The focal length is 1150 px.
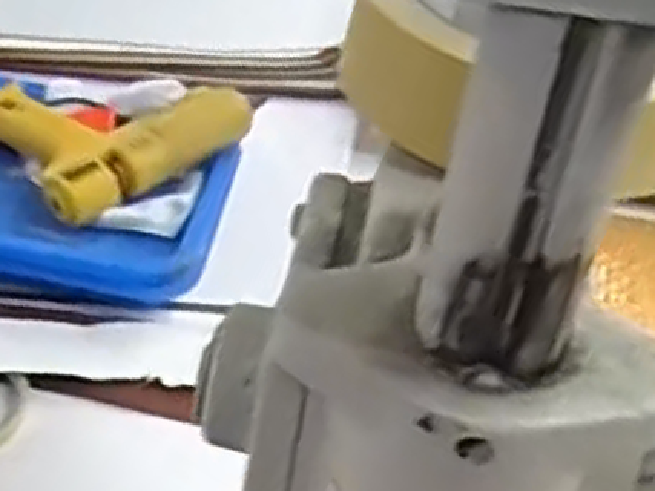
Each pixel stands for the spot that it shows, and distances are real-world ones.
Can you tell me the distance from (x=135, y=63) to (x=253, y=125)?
0.153 meters

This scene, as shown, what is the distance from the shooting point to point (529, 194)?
22.2cm

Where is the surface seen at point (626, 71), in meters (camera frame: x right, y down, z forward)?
(0.051, -0.030, 0.205)

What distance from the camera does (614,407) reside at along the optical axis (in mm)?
243

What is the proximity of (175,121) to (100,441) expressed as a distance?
25.3 centimetres

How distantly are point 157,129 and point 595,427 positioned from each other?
0.597 metres

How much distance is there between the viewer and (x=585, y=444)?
0.243 m

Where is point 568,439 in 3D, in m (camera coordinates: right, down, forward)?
(0.048, 0.039, 0.241)

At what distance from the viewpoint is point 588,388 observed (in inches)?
9.63

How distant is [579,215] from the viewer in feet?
0.729

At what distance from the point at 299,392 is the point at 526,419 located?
5.7 centimetres

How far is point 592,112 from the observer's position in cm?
20.9

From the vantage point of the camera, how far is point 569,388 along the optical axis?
9.60 inches

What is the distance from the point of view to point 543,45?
20.3cm

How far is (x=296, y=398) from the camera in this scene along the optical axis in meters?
0.272

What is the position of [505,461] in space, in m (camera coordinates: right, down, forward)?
(0.036, 0.044, 0.241)

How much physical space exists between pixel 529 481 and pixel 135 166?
0.569 meters

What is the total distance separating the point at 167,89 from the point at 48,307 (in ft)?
0.711
